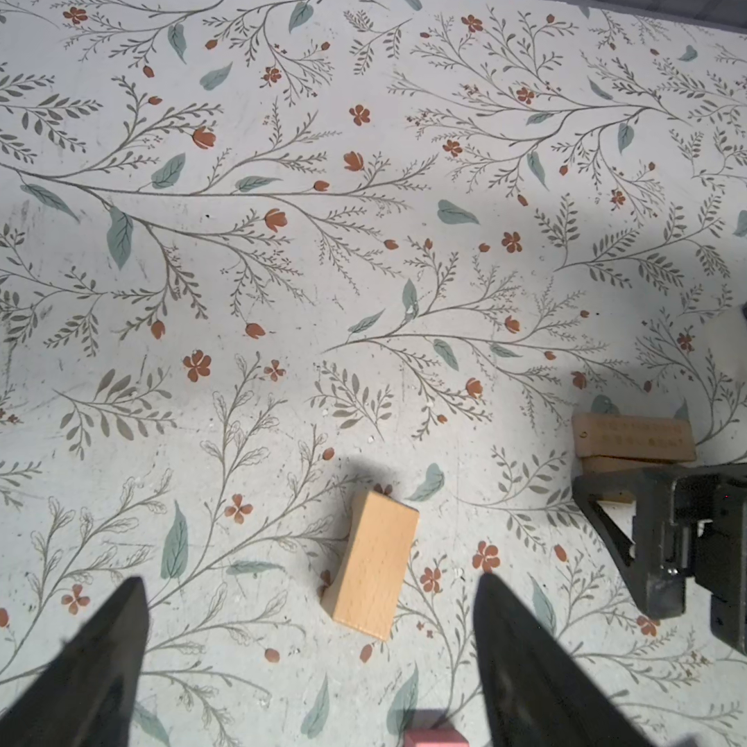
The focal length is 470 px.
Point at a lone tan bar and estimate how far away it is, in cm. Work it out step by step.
Location: (370, 565)
Edges: (343, 554), (405, 574)
Size in the image = sqrt((405 - 343)^2 + (574 - 554)^2) = 65 px
Real size: about 3.3 cm
Distance from the camera = focal length * real size / size in the image = 470 * 3.3 / 65 = 23.9 cm
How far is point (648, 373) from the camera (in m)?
0.33
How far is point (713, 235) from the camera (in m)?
0.38
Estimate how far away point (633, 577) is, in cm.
22.7
